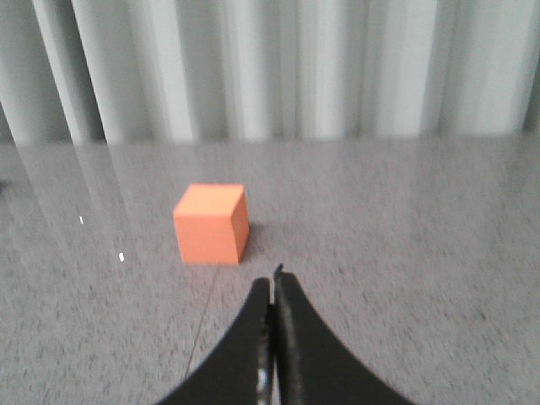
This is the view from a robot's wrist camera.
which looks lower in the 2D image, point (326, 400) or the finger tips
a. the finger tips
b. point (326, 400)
b.
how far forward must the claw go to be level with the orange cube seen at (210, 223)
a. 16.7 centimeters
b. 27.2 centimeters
b.
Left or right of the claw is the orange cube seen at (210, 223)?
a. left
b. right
a.
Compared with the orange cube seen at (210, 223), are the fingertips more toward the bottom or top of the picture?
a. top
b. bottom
b.
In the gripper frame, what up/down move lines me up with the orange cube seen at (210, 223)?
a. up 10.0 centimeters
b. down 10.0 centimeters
b.
